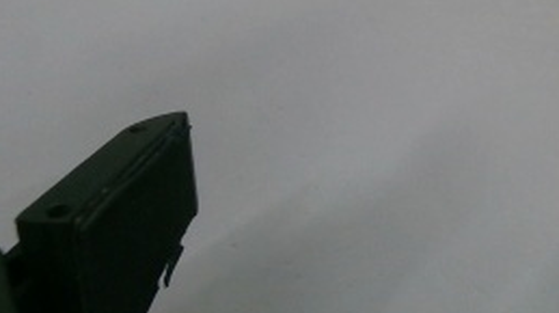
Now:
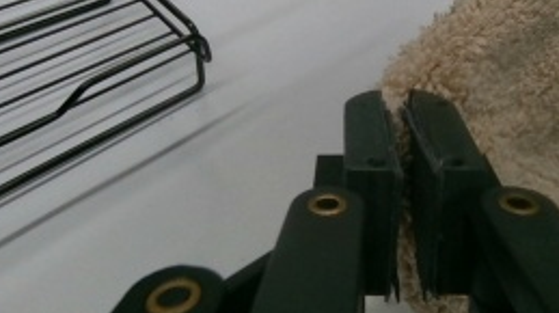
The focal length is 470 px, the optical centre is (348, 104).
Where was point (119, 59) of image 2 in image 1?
out of view
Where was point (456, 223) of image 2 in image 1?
on the gripper
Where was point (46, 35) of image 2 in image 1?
out of view
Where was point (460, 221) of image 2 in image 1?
on the gripper
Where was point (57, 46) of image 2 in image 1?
out of view
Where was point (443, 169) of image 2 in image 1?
on the gripper
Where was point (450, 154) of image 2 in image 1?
on the gripper
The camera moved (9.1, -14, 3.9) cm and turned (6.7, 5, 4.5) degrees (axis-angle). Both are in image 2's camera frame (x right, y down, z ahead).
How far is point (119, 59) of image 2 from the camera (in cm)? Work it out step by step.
Match in image 1: out of view, so can't triangulate
Estimated depth ≈ 28.2 cm
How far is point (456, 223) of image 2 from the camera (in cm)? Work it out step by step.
Match in image 1: it moves with the camera, so can't triangulate
Estimated depth ≈ 7.7 cm
